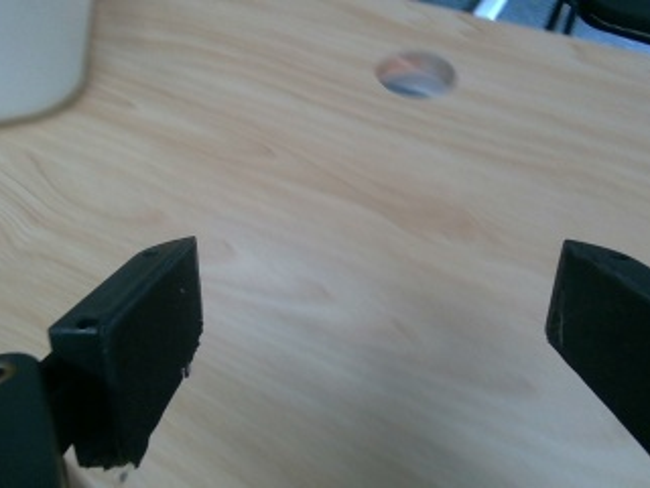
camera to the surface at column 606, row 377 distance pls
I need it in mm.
79 millimetres
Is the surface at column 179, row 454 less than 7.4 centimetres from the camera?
No
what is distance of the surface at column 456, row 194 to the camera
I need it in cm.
21.4 centimetres
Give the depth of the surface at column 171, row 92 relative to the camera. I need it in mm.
272 millimetres
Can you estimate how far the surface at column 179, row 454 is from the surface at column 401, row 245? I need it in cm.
12.0 centimetres
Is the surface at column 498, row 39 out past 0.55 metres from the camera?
No
